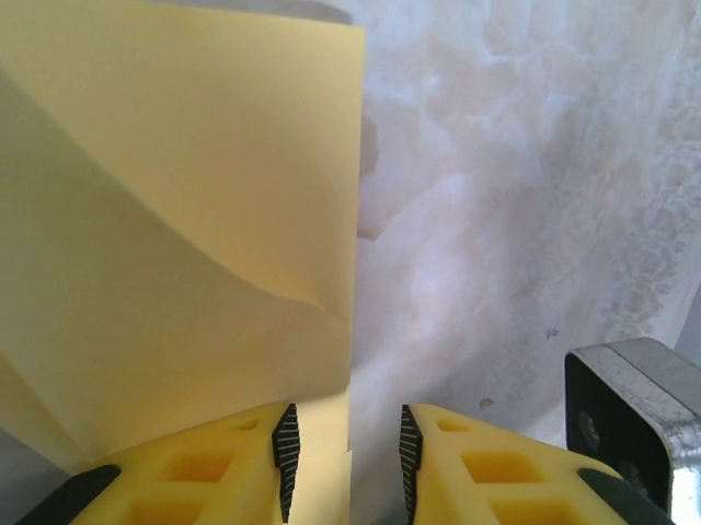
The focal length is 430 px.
measured fingertip distance to the creased yellow sheet seen at (x=181, y=141) = 6.6 cm
